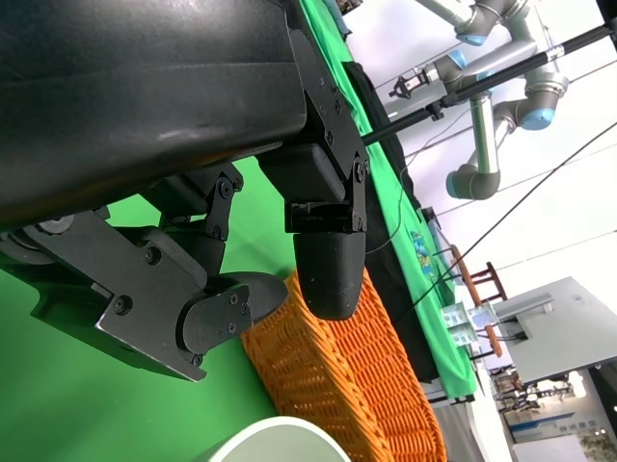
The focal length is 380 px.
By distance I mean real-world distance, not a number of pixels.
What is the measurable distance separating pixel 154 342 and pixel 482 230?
1.962 m

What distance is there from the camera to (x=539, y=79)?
139.1 centimetres

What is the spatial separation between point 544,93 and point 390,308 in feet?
3.549

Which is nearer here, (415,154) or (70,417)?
(70,417)

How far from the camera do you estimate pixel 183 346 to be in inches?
3.60

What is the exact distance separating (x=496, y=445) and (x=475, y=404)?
18.7cm

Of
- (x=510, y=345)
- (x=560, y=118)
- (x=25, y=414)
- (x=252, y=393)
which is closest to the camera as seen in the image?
(x=25, y=414)

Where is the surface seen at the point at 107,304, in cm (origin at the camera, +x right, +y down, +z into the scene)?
(-4.2, 1.5, 7.6)

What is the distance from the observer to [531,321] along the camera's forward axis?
1.302 m

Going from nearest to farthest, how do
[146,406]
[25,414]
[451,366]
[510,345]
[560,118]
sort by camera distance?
1. [25,414]
2. [146,406]
3. [451,366]
4. [510,345]
5. [560,118]

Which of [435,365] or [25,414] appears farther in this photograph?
[435,365]

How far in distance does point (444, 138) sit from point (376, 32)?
558mm

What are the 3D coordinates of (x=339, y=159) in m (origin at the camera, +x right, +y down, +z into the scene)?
(0.008, -0.024, 0.123)

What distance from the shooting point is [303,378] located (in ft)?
0.960

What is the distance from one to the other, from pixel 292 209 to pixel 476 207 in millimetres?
1858

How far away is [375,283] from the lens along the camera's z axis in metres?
0.920

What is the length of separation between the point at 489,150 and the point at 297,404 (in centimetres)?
127.2

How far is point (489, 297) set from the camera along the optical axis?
3.735 feet

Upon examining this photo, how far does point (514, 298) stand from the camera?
142.3 cm

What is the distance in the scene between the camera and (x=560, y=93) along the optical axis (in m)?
1.395

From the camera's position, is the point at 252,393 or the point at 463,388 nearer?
the point at 252,393

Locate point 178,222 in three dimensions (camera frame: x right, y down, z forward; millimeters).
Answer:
(-50, -3, 137)

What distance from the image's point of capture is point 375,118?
1108 millimetres
